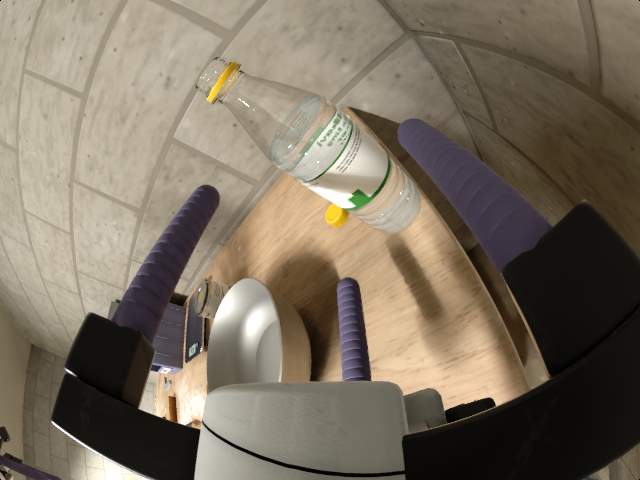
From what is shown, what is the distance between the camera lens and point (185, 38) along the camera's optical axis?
0.25 m

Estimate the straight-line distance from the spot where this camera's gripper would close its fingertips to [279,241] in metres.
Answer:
0.27

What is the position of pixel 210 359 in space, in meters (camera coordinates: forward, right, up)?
(0.305, -0.164, -0.179)

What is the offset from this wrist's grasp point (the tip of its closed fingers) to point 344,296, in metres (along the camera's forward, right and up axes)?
(0.020, 0.016, -0.056)

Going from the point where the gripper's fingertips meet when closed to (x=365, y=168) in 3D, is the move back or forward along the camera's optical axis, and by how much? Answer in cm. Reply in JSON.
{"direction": "forward", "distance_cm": 2.5}

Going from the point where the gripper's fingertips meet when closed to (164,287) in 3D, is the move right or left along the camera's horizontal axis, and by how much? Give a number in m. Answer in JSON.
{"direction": "left", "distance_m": 0.057}

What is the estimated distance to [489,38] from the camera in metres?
0.16

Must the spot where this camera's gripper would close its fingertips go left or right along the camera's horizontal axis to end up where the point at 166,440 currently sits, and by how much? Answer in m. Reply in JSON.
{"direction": "left", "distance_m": 0.036}

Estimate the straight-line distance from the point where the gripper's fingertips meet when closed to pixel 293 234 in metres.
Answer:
0.24

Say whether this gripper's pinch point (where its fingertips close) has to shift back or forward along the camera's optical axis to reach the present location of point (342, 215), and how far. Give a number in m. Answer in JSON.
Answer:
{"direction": "forward", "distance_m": 0.149}

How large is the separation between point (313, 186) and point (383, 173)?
2.16 inches

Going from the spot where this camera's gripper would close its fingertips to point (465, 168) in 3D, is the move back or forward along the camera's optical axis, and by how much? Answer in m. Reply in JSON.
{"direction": "back", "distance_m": 0.084}

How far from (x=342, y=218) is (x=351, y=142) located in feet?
0.47

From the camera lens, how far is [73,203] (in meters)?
0.39

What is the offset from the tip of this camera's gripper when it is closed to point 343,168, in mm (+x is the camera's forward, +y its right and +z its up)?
(19, 15, 31)

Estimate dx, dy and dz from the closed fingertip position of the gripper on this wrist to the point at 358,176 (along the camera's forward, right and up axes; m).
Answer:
(0.027, 0.027, 0.027)

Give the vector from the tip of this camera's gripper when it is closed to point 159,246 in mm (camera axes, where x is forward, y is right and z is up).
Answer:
(-59, -64, -21)

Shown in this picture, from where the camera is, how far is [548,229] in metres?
0.03

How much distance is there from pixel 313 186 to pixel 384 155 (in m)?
0.06

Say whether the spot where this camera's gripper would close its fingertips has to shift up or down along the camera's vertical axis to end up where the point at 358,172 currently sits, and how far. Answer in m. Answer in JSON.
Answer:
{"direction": "up", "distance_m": 0.030}
